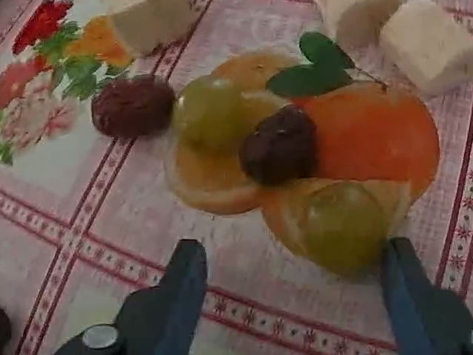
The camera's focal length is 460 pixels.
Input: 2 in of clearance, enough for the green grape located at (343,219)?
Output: yep
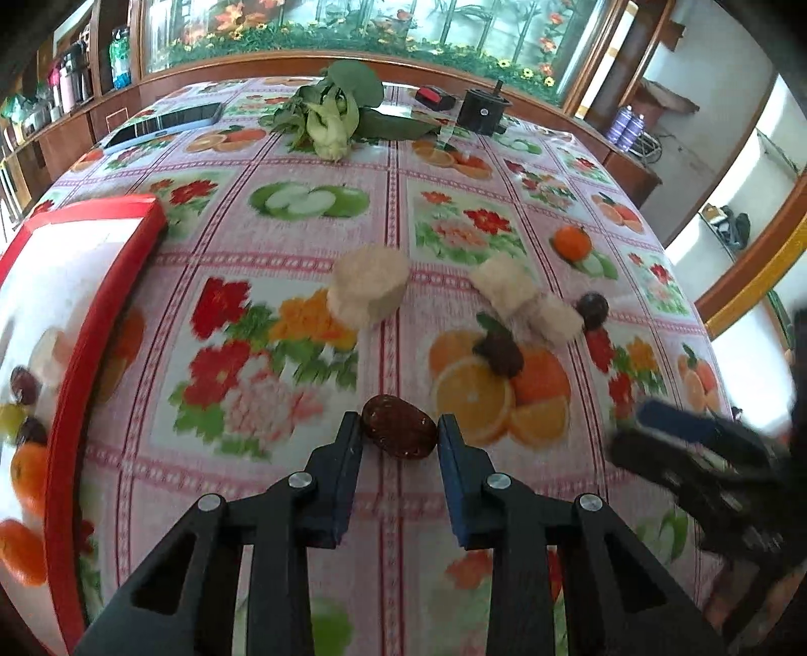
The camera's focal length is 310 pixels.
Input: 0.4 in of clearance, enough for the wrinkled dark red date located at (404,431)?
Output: nope
